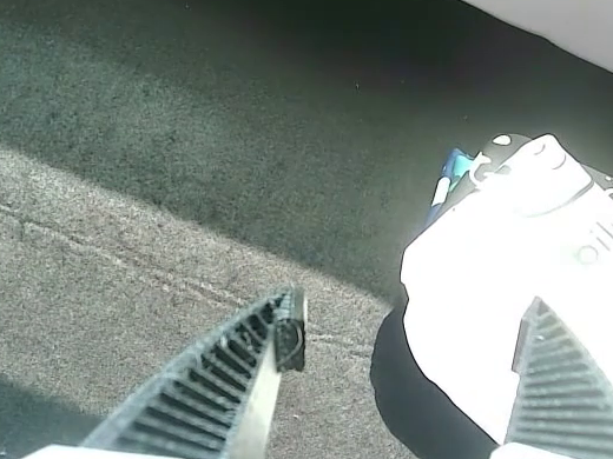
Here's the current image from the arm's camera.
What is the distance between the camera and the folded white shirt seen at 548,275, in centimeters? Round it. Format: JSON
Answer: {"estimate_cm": 31}
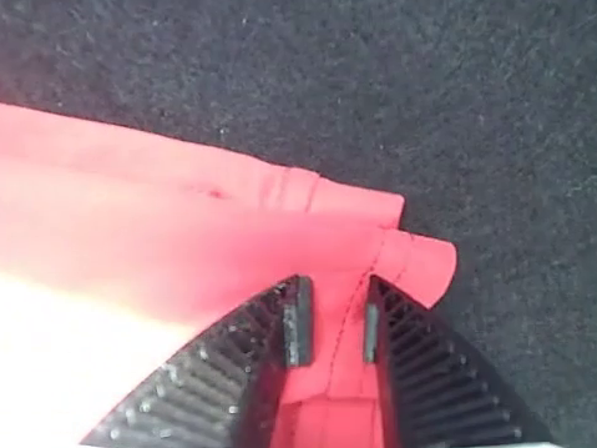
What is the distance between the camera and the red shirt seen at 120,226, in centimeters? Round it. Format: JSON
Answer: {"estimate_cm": 13}
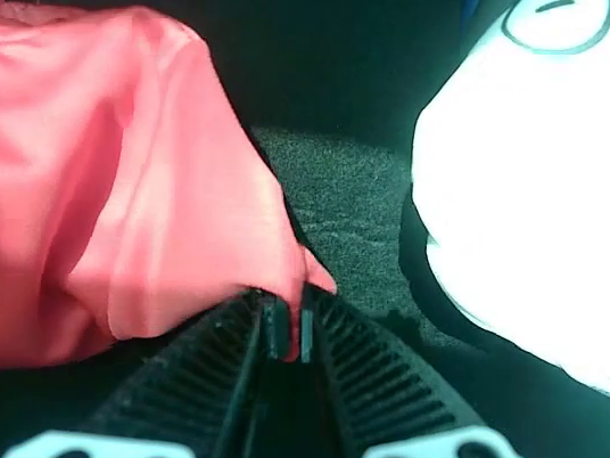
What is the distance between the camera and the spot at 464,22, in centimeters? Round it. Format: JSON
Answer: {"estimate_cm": 21}
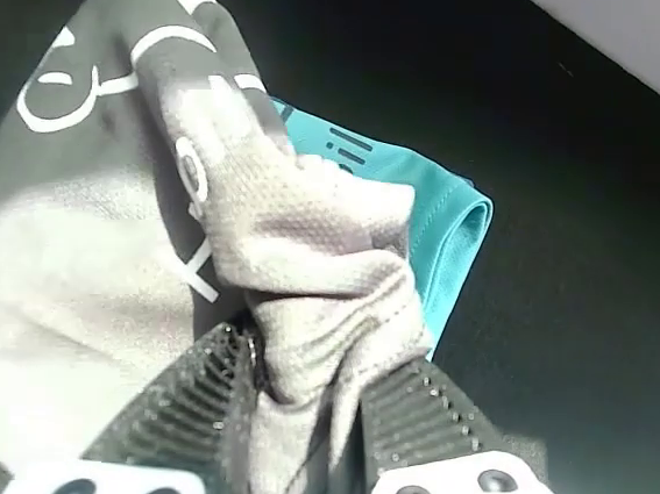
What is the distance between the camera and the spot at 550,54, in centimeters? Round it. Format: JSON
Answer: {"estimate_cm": 32}
